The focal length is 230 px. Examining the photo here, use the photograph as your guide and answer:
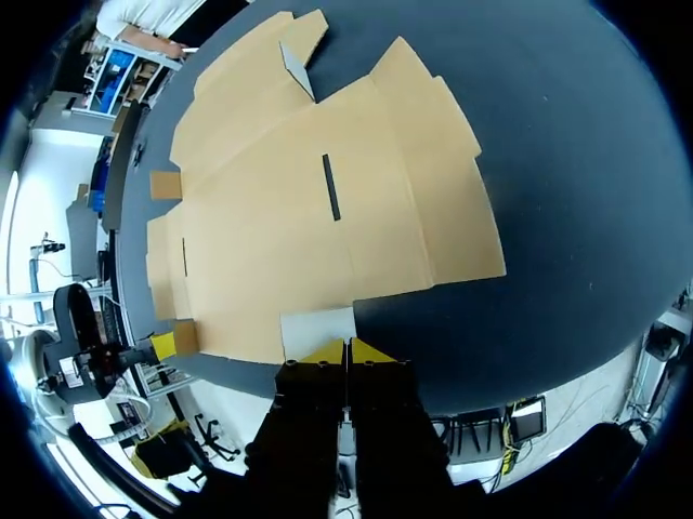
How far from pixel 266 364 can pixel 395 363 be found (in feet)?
0.39

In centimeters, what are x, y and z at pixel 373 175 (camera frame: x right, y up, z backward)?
(1.3, 4.7, -12.0)

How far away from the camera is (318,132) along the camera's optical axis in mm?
134

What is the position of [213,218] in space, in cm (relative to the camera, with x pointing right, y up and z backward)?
(-12.4, 3.8, -18.0)

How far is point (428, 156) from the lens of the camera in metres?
0.11

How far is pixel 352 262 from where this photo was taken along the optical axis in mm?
126

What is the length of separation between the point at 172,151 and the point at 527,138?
0.41m

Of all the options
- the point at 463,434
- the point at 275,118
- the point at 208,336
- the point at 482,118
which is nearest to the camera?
the point at 482,118

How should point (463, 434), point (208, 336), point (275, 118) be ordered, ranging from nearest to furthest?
point (275, 118) < point (208, 336) < point (463, 434)

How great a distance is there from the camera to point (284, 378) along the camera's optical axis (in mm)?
73

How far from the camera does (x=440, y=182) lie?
0.348 feet

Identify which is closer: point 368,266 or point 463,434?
point 368,266

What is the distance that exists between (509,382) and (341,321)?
10.5 centimetres

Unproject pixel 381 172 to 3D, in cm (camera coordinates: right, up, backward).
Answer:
(1.8, 4.8, -11.8)

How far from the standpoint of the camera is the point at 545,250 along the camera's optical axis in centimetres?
8.4

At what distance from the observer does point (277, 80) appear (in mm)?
151

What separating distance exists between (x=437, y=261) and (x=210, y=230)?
190 mm

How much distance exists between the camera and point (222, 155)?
0.582 feet

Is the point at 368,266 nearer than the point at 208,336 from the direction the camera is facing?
Yes

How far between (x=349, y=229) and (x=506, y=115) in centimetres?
11.8

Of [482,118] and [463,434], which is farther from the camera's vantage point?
[463,434]

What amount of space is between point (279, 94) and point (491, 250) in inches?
7.64

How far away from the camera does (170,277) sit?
0.23m
